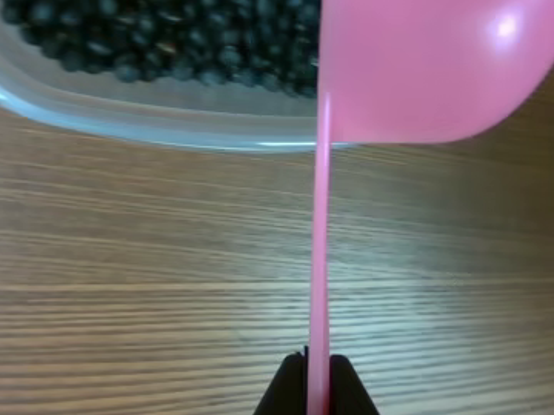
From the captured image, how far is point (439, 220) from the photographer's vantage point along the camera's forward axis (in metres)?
0.301

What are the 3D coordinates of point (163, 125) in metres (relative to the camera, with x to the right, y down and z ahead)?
(-0.036, -0.026, 0.162)

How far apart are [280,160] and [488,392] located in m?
0.273

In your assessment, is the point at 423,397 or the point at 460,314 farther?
the point at 423,397

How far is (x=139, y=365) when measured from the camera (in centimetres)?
28.7

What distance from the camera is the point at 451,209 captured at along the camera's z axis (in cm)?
30.1

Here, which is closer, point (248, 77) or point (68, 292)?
point (248, 77)

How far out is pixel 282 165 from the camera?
25.9cm

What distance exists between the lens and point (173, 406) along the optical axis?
0.305 m

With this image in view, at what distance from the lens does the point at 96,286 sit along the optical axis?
26.0cm

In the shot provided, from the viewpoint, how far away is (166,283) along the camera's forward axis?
27.0 cm

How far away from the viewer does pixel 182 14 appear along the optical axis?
187mm

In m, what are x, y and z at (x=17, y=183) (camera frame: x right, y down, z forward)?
(-0.114, -0.011, 0.229)

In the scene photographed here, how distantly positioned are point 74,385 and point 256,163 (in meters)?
0.156

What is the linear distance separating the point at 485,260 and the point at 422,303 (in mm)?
52

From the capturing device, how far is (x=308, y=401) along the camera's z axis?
0.243 ft

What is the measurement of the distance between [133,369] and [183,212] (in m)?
0.099

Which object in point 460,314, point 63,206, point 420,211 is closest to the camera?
point 63,206

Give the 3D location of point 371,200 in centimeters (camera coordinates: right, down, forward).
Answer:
(5.5, -0.4, 28.2)

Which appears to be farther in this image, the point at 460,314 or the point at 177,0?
the point at 460,314

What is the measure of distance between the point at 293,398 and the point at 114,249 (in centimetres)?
19.8

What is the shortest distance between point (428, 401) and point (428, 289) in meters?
0.106

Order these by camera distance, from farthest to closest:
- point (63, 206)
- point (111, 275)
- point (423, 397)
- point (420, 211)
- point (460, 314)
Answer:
point (423, 397) > point (460, 314) > point (420, 211) > point (111, 275) > point (63, 206)
